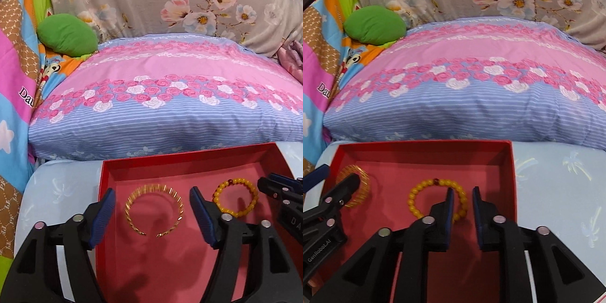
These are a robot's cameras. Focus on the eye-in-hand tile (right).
1. distance camera the spot at [485, 242]
0.060 m
2. distance camera the table at [566, 186]
0.133 m
3. distance camera the spot at [405, 89]
0.233 m
